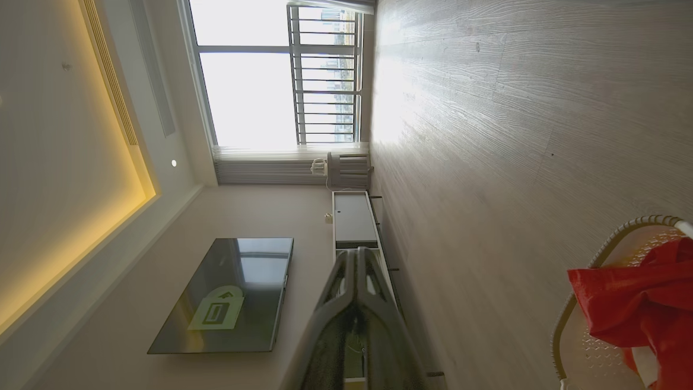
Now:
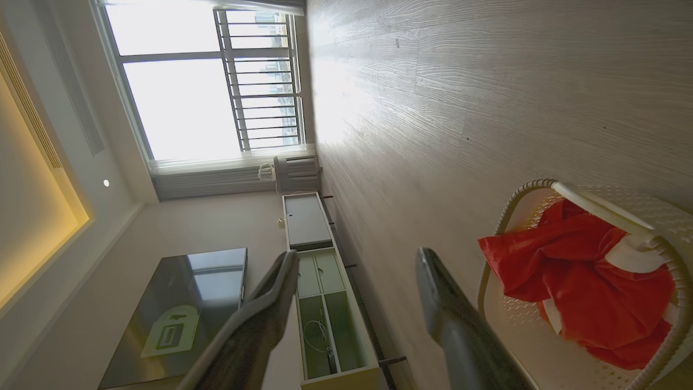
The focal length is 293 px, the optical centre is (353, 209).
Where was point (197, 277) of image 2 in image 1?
[243, 260]
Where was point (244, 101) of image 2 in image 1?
[306, 96]
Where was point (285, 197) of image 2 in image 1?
[334, 193]
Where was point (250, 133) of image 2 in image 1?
[308, 128]
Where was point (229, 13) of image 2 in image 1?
[301, 10]
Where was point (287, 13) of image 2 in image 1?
[356, 11]
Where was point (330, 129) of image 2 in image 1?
[387, 129]
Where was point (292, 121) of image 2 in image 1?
[348, 119]
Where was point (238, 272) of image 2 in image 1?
[282, 260]
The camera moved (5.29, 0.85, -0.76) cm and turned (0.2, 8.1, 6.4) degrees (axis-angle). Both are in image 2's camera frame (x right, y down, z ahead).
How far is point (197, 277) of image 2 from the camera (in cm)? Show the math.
Same point in image 1: (243, 260)
Lens distortion: small
With the camera's turn undone = (243, 260) rotated by (-0.2, -8.1, -6.4) degrees = (200, 280)
Parallax in x = 200 - 197 = 3 px, too small to triangulate
Depth: about 237.6 cm
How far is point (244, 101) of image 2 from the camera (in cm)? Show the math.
Same point in image 1: (306, 96)
Lens distortion: small
With the camera's turn undone = (306, 96) rotated by (-0.2, -8.1, -6.4) degrees = (249, 102)
Parallax in x = 249 - 244 = 5 px, too small to triangulate
Depth: about 366.1 cm
